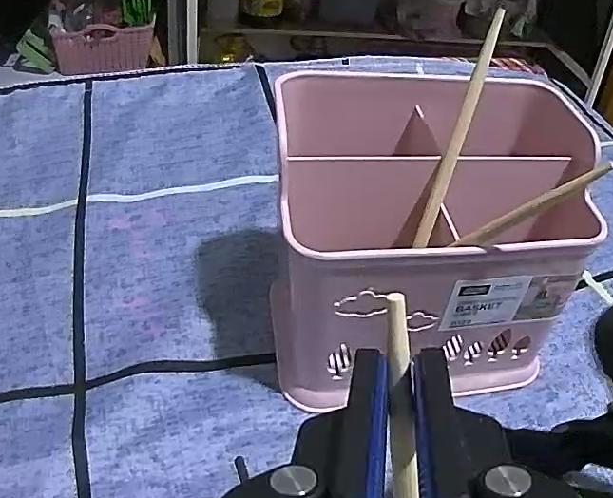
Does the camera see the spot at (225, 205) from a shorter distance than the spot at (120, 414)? no
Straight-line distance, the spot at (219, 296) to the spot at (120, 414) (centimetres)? 9.7 centimetres
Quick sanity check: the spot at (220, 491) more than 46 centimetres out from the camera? no
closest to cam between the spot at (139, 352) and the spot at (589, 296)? the spot at (139, 352)
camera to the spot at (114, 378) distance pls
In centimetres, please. 29.5 centimetres
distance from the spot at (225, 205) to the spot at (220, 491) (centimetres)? 20.8 centimetres
